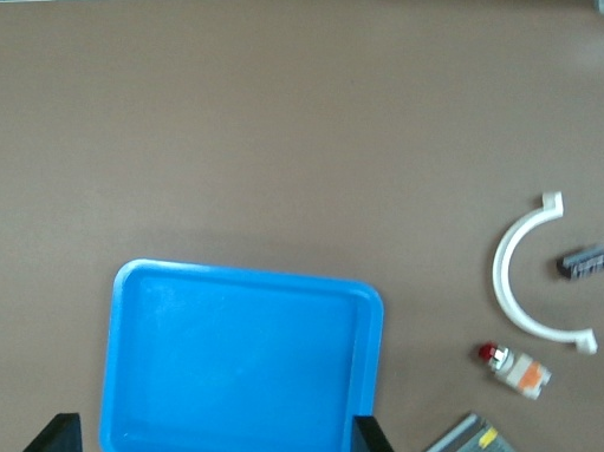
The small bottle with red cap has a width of 4 cm.
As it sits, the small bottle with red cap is 3 cm tall.
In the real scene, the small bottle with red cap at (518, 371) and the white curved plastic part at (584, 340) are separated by 9 cm, point to point.
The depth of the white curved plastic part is 56 cm.
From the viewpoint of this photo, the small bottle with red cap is 55 cm away.
